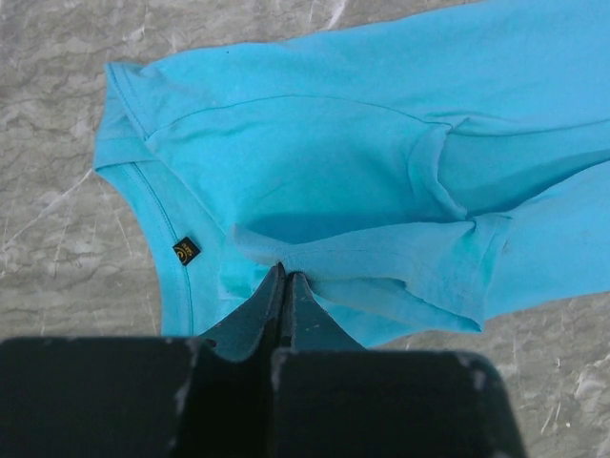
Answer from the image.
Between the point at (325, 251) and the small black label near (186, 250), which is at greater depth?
small black label near (186, 250)
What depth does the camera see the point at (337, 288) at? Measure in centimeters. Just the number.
19.3
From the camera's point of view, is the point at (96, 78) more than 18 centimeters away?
Yes.
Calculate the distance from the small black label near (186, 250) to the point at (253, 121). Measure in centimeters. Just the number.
10.4
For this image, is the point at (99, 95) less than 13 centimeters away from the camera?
No.
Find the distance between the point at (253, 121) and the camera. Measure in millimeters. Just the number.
263
